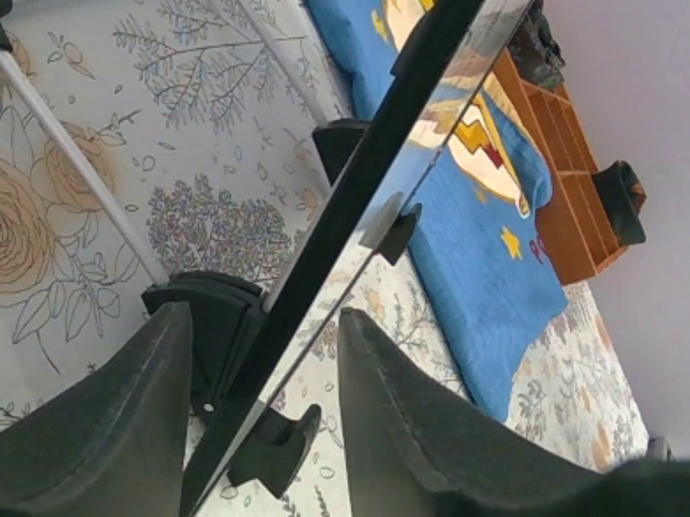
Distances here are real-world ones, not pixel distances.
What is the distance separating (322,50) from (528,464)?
0.38m

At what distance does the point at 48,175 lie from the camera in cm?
21.5

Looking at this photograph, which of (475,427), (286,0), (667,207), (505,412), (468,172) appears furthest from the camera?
(667,207)

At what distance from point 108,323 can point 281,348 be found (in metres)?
0.10

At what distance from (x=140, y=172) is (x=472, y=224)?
30.1 cm

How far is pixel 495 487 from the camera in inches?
2.65

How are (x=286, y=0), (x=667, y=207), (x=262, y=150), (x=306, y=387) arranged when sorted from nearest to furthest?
(x=306, y=387) < (x=262, y=150) < (x=286, y=0) < (x=667, y=207)

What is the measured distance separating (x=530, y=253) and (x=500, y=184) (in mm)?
56

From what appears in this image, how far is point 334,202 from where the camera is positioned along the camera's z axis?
0.403ft

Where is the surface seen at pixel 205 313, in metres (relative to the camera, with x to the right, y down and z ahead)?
(-0.037, 0.014, 0.199)

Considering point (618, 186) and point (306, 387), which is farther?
point (618, 186)

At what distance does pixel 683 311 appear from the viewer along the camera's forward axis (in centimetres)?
88.0

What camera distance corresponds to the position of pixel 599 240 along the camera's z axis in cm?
73.4

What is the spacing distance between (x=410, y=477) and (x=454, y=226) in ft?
1.35

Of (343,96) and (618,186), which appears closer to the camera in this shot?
(343,96)

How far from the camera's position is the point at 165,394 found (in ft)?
0.35

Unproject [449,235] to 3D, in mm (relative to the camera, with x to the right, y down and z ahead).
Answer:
(61, -14, 464)

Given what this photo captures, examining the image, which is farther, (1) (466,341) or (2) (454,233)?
(2) (454,233)

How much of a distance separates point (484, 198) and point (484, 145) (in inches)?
2.18

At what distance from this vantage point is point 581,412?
0.64 metres

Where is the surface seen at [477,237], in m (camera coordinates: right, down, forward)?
(0.085, -0.015, 0.507)

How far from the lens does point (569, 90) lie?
2.908 feet

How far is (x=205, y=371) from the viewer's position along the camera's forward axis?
0.20 m
